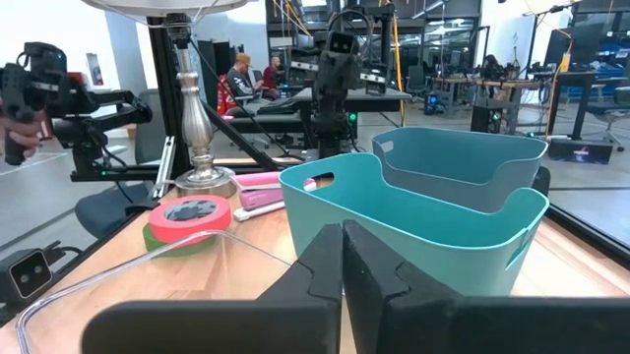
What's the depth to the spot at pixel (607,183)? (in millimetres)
about 2916 millimetres
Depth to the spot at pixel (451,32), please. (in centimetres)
about 505.1 centimetres
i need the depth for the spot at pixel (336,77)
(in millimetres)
about 540 millimetres
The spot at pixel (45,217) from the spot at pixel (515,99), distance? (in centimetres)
about 561.3 centimetres
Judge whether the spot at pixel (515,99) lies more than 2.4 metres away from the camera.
yep
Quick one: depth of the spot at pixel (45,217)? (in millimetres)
about 2609 millimetres
